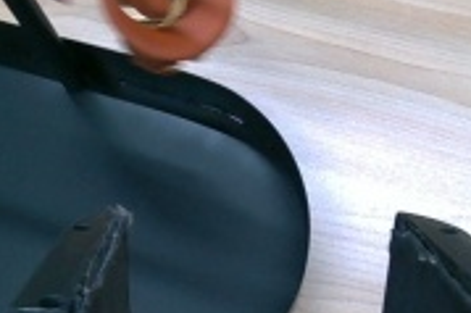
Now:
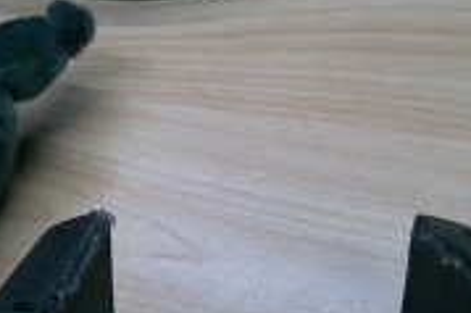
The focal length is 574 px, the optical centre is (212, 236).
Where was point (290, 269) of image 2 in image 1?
out of view
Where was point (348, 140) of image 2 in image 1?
out of view
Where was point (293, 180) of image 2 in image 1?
out of view
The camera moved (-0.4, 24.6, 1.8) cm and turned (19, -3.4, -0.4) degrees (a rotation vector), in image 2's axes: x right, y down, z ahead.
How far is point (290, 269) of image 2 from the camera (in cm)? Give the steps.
Same point in image 1: out of view, so can't triangulate
Depth by eye: about 13.8 cm
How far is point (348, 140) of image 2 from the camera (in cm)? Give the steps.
Same point in image 1: out of view, so can't triangulate
Depth by eye: about 15.6 cm
